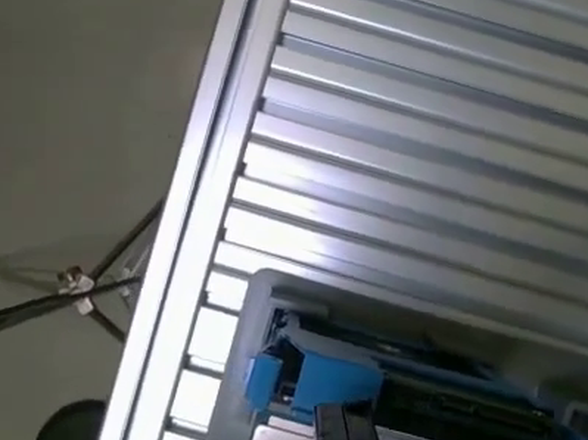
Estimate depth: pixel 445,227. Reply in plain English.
Pixel 445,227 is at a depth of 13.5 inches.

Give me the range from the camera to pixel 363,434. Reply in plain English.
The image puts pixel 363,434 at a depth of 5.5 inches.

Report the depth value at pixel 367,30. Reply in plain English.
The estimated depth of pixel 367,30 from the camera is 13.8 inches.

